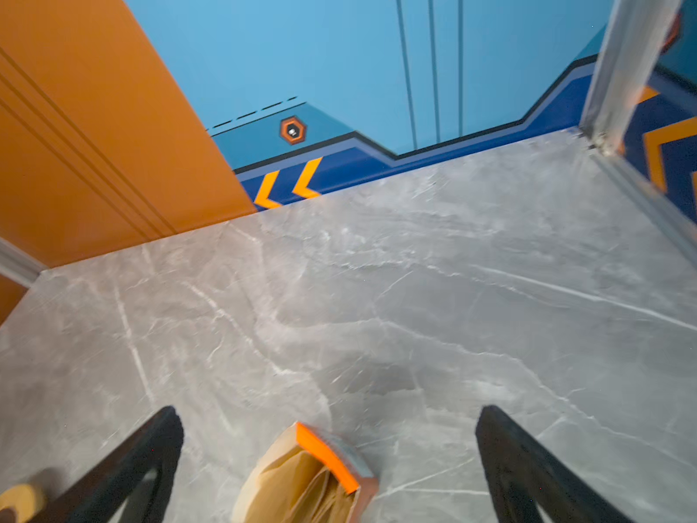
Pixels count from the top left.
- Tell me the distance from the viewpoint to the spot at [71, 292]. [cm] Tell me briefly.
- From the lens, the spot at [71, 292] is about 58 cm away.
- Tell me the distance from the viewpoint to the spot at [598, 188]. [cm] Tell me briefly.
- From the lens, the spot at [598, 188] is about 38 cm away.
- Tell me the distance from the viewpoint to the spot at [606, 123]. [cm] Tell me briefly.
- From the lens, the spot at [606, 123] is about 45 cm away.
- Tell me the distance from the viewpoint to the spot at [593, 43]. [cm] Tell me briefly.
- From the lens, the spot at [593, 43] is about 40 cm away.
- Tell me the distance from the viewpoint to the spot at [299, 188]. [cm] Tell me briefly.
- From the lens, the spot at [299, 188] is about 55 cm away.
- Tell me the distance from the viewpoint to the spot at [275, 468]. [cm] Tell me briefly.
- From the lens, the spot at [275, 468] is about 20 cm away.
